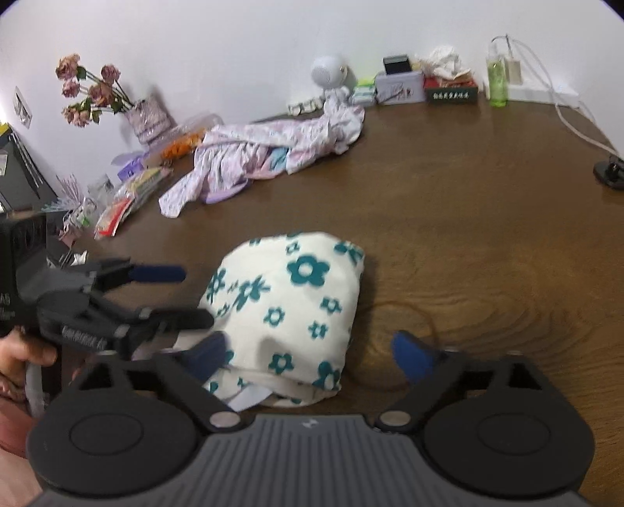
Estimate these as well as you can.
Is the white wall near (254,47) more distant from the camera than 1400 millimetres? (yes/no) No
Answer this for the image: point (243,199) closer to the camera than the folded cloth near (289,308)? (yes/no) No
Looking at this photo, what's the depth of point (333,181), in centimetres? 39.5 centimetres
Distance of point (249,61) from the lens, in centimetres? 64.0 centimetres
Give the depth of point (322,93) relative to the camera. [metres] 0.653 metres
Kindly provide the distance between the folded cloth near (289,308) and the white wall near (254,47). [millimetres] 740 millimetres
